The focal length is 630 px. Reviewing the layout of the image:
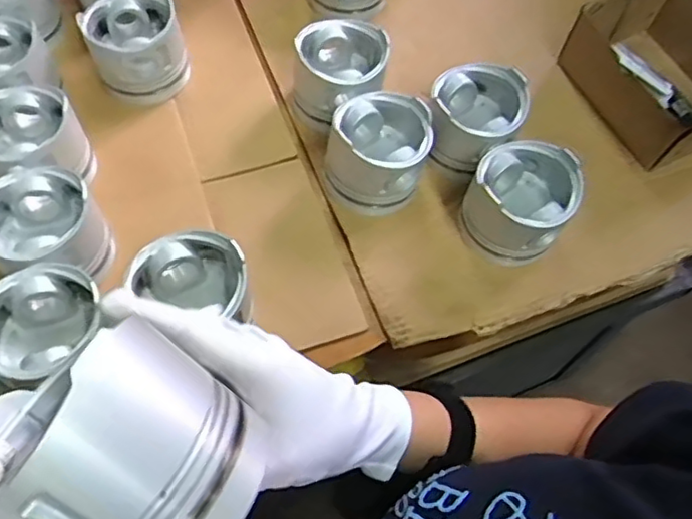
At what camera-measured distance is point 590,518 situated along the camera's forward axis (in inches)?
10.65

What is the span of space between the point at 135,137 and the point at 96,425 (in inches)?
20.95

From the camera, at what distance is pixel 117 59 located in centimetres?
69.9

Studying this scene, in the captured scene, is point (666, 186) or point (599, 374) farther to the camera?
point (599, 374)

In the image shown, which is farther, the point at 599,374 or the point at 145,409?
the point at 599,374

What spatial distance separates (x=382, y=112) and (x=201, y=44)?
0.26 m

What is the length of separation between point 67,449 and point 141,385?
39 millimetres

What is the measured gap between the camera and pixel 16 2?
70.1 cm

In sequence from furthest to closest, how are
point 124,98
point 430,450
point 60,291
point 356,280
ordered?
1. point 124,98
2. point 356,280
3. point 60,291
4. point 430,450

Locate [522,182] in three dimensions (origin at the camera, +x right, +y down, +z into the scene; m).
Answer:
(0.188, -0.082, 0.677)

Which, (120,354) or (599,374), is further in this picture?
(599,374)

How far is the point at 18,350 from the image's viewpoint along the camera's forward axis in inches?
21.97

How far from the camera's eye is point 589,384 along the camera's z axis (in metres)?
1.87

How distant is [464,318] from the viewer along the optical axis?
63.7cm

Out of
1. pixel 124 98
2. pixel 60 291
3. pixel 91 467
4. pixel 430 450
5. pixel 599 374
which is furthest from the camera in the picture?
pixel 599 374

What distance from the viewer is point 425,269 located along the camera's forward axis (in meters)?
0.66

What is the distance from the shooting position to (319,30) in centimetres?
69.9

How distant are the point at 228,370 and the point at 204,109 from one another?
48.3 cm

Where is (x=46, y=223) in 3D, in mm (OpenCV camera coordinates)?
(-290, -34, 612)

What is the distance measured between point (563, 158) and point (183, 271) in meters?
0.39

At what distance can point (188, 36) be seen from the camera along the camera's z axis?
0.78 m

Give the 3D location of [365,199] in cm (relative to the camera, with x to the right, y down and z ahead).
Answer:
(2.0, -6.2, 65.9)

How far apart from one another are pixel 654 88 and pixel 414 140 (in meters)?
0.30
